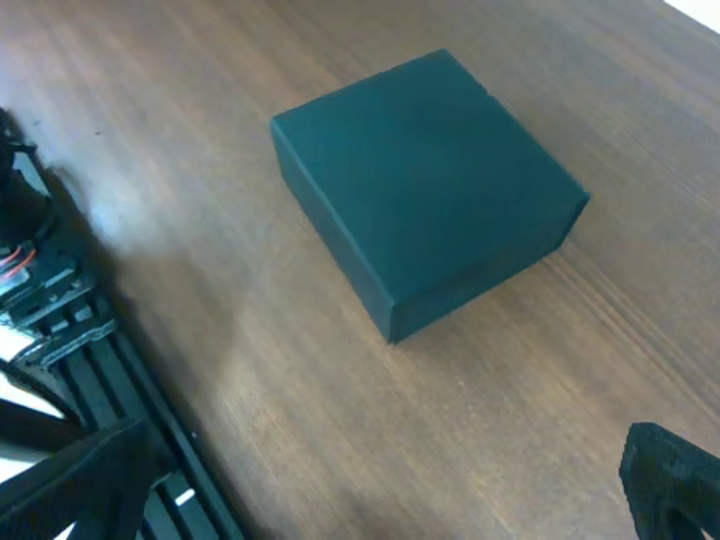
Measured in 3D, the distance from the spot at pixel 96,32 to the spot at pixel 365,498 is six hundred twenty-nine millimetres.
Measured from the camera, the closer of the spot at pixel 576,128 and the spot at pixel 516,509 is the spot at pixel 516,509.
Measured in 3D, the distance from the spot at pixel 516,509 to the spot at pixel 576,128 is three hundred eighty-seven millimetres.
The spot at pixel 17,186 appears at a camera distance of four hundred millimetres.
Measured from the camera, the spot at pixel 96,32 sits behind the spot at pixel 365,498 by two hundred sixty-eight millimetres.
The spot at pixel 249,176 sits four hundred ninety-nine millimetres from the camera.
